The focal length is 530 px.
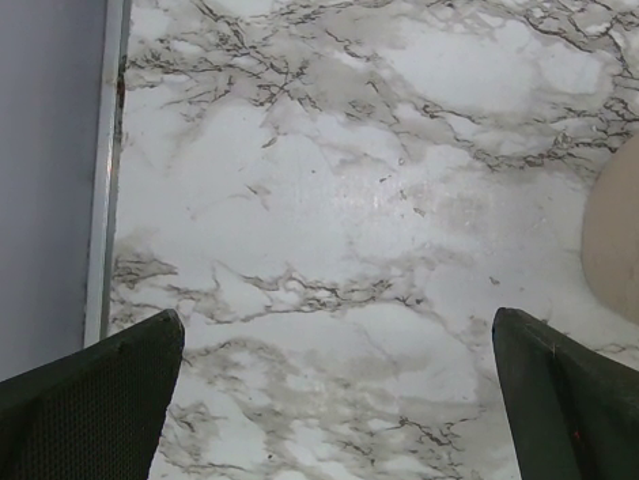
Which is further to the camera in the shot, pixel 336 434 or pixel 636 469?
pixel 336 434

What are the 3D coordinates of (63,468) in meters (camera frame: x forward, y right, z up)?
(0.091, -0.043, -0.038)

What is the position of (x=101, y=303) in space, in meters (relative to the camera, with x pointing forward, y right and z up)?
(0.330, -0.131, -0.039)

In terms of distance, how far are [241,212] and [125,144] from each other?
8.1 centimetres

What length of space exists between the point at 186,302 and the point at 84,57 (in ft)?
0.529

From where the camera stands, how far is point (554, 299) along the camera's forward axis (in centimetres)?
26.6

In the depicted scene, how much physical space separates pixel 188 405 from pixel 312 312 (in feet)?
0.303

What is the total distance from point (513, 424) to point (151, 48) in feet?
0.933

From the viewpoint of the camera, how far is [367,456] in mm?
288

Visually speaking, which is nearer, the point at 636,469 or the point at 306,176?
the point at 636,469

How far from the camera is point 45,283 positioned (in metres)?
0.322

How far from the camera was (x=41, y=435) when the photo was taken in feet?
0.280

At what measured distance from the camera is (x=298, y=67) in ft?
0.974

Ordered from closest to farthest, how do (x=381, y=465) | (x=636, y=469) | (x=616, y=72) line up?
1. (x=636, y=469)
2. (x=616, y=72)
3. (x=381, y=465)

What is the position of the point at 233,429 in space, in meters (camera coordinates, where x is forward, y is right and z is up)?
(0.305, -0.049, -0.108)

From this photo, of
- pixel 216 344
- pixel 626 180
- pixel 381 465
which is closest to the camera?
pixel 626 180

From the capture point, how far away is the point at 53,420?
0.290 ft

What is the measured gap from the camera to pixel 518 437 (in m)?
0.124

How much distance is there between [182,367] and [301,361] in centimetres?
7.0

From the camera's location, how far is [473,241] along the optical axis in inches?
10.83

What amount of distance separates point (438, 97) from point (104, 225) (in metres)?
0.209

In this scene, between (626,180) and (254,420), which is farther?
(254,420)

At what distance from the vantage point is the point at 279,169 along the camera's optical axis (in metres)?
0.299
